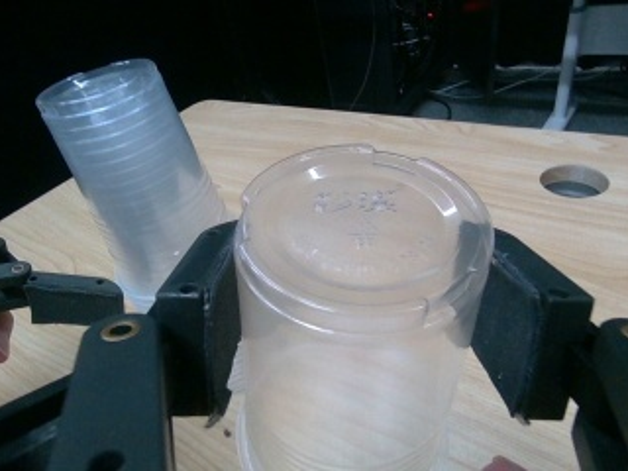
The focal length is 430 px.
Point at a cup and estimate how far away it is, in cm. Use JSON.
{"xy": [108, 112], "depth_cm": 16.4}
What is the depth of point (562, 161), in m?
0.380
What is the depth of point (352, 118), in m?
0.533
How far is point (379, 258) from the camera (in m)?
0.078
